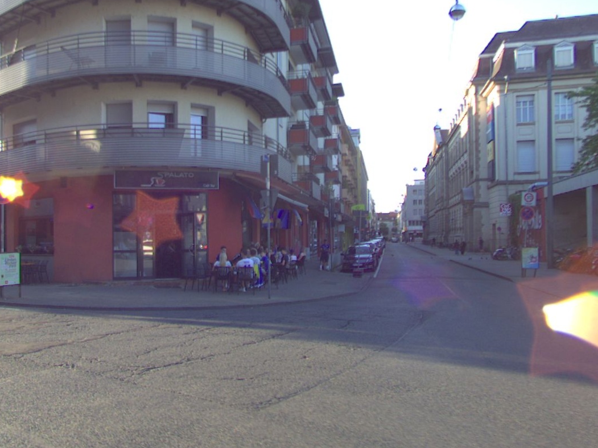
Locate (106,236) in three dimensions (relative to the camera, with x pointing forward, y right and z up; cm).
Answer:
(1848, -651, -42)

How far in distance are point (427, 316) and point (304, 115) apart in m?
29.0

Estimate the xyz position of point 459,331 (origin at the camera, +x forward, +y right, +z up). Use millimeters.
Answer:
(10318, 2711, -1802)

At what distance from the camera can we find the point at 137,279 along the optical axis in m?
18.8

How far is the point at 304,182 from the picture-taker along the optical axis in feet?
108

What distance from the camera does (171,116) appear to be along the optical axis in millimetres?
19503

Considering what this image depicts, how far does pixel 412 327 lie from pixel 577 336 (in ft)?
8.45

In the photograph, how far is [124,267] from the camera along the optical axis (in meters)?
18.7

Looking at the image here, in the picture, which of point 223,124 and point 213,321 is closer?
point 213,321

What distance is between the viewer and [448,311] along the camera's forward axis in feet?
44.7

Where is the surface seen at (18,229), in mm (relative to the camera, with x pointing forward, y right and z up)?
(21086, -11055, -220)

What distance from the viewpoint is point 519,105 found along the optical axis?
2417 inches

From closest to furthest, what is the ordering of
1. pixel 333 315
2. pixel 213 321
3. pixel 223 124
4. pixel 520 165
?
pixel 213 321, pixel 333 315, pixel 223 124, pixel 520 165

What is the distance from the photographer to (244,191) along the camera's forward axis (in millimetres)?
20505

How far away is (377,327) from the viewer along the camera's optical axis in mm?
10649

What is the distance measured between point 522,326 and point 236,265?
7.73 meters

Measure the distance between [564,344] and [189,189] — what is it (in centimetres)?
1205

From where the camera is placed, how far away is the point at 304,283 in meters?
23.2

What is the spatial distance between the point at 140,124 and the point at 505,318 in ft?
40.5

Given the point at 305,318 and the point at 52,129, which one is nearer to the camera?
the point at 305,318

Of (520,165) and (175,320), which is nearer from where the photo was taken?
(175,320)

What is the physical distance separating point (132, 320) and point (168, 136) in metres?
7.71

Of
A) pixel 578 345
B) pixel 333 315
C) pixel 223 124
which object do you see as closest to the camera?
pixel 578 345
